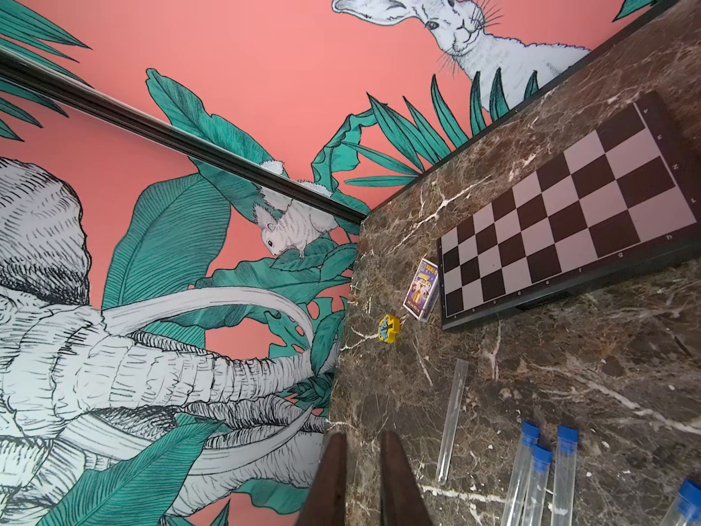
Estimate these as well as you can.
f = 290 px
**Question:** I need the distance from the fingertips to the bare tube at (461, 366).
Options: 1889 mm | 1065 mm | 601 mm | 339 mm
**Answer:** 339 mm

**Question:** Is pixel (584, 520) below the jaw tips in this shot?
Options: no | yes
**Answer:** yes

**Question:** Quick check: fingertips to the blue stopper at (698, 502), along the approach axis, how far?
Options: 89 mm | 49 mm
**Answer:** 49 mm

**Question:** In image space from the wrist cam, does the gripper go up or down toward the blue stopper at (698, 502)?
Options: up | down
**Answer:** down

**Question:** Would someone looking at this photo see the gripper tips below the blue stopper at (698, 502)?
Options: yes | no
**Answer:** no

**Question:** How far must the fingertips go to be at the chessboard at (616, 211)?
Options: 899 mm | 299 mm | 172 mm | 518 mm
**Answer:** 299 mm

